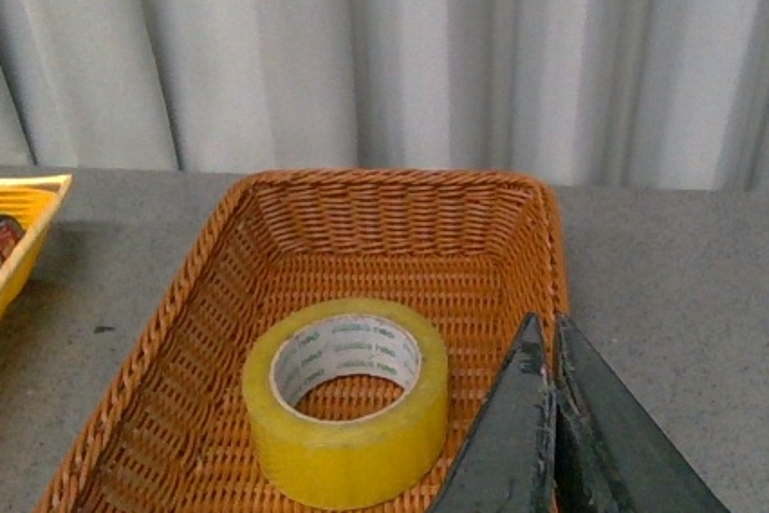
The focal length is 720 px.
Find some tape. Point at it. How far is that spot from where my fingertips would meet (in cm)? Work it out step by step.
Where the fingertips would meet: at (524, 331), depth ≈ 10.0 cm
Tape: at (325, 463), depth ≈ 34.8 cm
Forward = object depth − fingertip depth = 34.8 − 10.0 = 24.8 cm
Right of the fingertips ≈ -7.7 cm
Down from the fingertips ≈ 12.0 cm
Total distance = √(forward² + right² + down²) = √(24.8² + (-7.7)² + 12.0²) = 28.6 cm
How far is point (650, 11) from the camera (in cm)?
63.5
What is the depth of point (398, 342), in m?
0.416
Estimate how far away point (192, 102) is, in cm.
67.1
